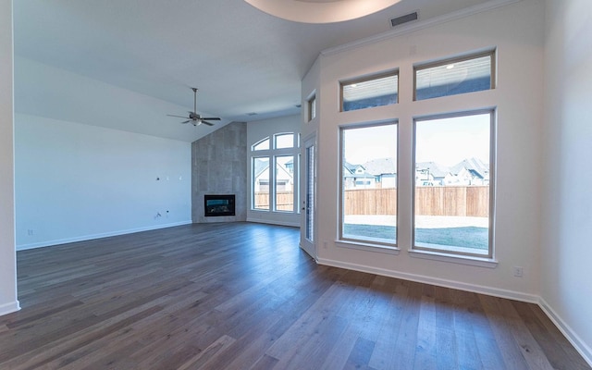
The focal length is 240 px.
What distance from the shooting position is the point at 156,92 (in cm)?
578

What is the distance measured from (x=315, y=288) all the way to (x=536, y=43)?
3833 mm

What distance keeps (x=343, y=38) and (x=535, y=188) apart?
3.12 metres

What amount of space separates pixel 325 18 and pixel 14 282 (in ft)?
15.7

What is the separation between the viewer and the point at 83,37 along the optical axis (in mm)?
3533

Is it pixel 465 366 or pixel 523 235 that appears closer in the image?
pixel 465 366

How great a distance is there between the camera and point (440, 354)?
1.93 meters

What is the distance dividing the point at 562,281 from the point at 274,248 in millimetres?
4137

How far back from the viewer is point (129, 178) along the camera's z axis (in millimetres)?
6793

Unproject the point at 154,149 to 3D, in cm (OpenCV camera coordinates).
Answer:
(-433, -109, 742)

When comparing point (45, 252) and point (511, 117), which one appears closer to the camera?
point (511, 117)

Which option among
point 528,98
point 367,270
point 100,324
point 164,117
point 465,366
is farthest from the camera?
point 164,117

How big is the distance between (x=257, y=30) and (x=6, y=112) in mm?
2986

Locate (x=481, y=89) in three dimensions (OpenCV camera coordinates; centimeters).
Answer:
(233, -120, 303)

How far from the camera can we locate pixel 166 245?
535 centimetres

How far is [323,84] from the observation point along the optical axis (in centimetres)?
405

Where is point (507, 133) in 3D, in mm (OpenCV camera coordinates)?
(2494, -606, 2854)

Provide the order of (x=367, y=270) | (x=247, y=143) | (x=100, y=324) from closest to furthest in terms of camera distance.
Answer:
1. (x=100, y=324)
2. (x=367, y=270)
3. (x=247, y=143)

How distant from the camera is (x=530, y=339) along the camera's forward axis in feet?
6.95

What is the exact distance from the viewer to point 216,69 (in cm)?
465

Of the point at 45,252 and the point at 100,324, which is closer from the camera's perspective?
the point at 100,324

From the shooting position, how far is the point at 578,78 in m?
2.12

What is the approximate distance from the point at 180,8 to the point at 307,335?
13.0ft
